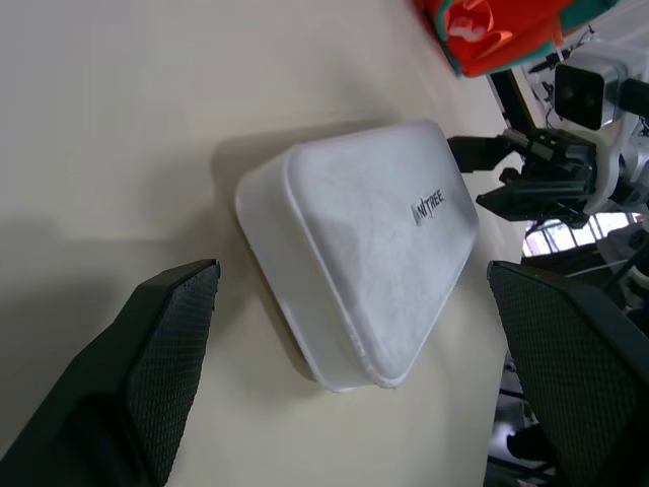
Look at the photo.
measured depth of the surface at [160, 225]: 112 millimetres
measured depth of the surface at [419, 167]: 195 millimetres
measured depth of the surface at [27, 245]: 86 millimetres
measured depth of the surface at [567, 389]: 71 millimetres
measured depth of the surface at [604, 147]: 256 millimetres
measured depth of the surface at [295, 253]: 118 millimetres
